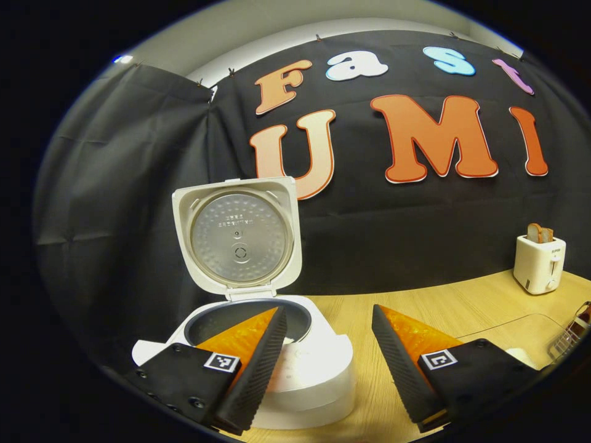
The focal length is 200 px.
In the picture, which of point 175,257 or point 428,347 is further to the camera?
point 175,257

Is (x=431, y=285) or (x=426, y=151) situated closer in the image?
(x=426, y=151)

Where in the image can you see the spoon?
(589, 311)

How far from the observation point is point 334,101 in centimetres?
53.7

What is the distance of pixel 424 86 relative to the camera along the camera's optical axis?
379 mm

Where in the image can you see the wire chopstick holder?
[564, 346]

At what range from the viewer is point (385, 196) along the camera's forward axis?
497mm

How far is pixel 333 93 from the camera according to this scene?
0.539 metres

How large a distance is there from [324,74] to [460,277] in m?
0.997

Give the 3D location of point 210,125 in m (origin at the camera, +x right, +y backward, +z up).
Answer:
(-0.496, -0.907, 0.594)

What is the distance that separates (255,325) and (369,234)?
0.496 meters

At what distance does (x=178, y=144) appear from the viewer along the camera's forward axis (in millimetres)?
750

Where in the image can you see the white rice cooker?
[306, 375]

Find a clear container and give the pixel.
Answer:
(516,335)

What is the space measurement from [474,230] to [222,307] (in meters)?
0.714

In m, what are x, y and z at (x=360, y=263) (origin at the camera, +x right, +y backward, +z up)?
(0.203, -0.585, -0.153)

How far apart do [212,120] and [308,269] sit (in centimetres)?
100.5

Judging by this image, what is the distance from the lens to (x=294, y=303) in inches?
13.03

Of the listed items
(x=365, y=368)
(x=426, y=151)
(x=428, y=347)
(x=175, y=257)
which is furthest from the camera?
(x=175, y=257)

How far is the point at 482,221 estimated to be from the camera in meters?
0.399

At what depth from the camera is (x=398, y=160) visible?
0.455 meters
